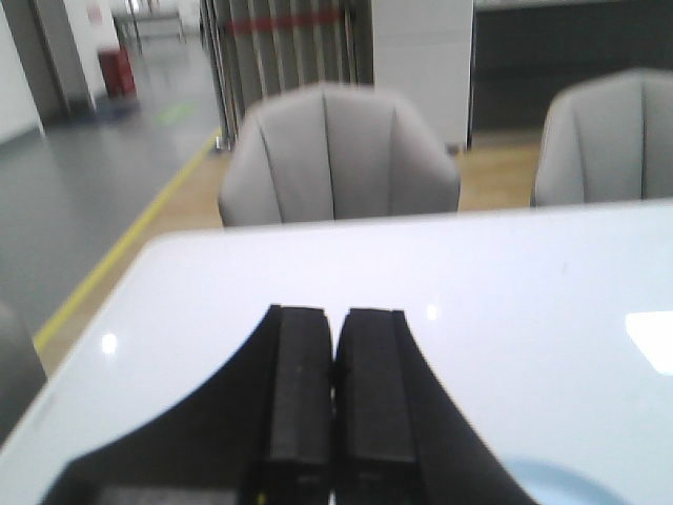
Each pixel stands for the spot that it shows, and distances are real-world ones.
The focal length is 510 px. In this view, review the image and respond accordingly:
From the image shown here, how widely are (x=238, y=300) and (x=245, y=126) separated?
1.691 feet

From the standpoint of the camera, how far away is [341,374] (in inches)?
3.73

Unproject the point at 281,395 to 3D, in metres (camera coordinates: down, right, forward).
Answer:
(0.027, -0.009, 0.085)

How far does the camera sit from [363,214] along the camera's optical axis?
3.791ft

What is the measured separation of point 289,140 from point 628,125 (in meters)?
0.671

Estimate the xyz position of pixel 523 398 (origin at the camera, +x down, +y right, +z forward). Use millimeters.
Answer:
(165, 181, 507)

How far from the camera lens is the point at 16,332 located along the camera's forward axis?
27.42 inches

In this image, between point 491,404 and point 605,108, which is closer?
point 491,404

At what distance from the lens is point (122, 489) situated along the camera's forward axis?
61mm

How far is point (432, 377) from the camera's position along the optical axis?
0.091 meters

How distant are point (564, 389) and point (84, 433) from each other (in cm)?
47.4

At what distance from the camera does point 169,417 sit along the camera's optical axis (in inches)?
2.94

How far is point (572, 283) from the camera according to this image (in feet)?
2.202

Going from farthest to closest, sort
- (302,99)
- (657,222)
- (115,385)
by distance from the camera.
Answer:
(302,99) > (657,222) > (115,385)

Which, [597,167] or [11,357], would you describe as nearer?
[11,357]

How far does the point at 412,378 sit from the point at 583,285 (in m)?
0.652

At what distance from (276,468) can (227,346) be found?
1.855ft

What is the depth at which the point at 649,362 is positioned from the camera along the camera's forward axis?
1.755 ft

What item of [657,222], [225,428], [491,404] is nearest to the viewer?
[225,428]

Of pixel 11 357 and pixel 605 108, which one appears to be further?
pixel 605 108

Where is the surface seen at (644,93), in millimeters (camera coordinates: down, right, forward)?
(-263, 594, 1007)

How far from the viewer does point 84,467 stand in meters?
0.063

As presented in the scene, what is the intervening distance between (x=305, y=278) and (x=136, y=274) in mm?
261
